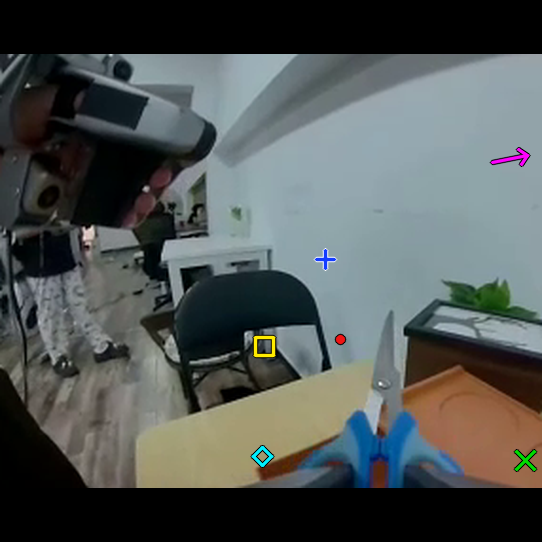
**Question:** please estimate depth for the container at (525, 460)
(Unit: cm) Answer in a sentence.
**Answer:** Judging by eye, the container at (525, 460) is 14.4cm from the camera.

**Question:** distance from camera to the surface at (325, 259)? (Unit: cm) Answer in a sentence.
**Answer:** The camera sees the surface at (325, 259) at a depth of 115.1cm.

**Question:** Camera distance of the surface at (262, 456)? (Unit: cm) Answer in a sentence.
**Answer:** The camera is separated from the surface at (262, 456) by 30.5cm.

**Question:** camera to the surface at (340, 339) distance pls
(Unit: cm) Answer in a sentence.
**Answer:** The distance from the camera to the surface at (340, 339) is 109.0cm.

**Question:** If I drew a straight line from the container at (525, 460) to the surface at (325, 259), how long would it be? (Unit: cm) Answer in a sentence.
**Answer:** As the crow flies, the container at (525, 460) to the surface at (325, 259) is 102.9cm.

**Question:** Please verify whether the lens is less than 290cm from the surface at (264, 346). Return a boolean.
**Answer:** true

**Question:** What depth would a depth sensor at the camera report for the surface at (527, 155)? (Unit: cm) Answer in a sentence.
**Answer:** Measured from the camera, the surface at (527, 155) is 36.6cm away.

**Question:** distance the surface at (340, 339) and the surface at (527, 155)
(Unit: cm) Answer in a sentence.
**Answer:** The surface at (340, 339) and the surface at (527, 155) are 89.6cm apart.

